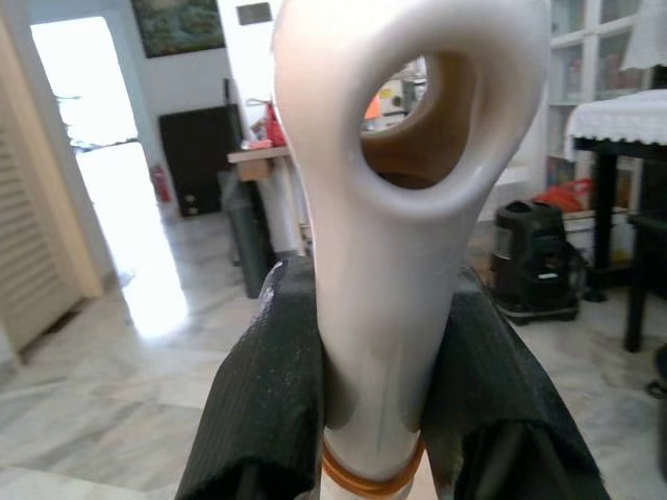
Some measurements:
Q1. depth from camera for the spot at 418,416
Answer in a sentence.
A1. The picture puts the spot at 418,416 at a depth of 75 mm.

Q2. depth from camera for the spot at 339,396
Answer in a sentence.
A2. The picture puts the spot at 339,396 at a depth of 71 mm.

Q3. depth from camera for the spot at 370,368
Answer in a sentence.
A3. The picture puts the spot at 370,368 at a depth of 65 mm.

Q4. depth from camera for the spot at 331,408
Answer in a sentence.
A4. The picture puts the spot at 331,408 at a depth of 74 mm.

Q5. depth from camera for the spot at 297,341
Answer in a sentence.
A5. The picture puts the spot at 297,341 at a depth of 67 mm.

